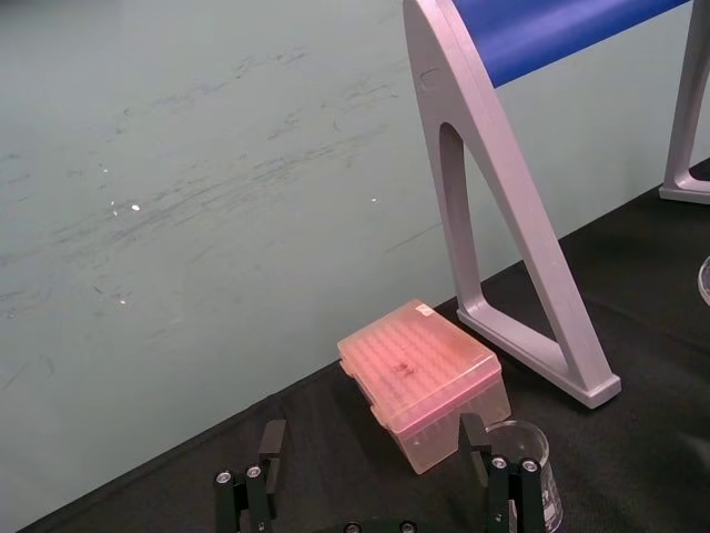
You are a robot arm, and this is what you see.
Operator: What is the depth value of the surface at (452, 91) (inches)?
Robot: approx. 10.5 inches
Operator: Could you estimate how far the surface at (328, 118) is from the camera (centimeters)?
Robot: approx. 65.4 centimeters
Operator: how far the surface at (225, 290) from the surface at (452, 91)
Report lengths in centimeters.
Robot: approx. 51.3 centimeters
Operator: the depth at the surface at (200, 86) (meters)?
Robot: approx. 0.590 meters
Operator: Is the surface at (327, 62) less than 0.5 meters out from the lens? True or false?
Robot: false
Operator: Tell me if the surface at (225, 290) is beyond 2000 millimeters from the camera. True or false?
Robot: false
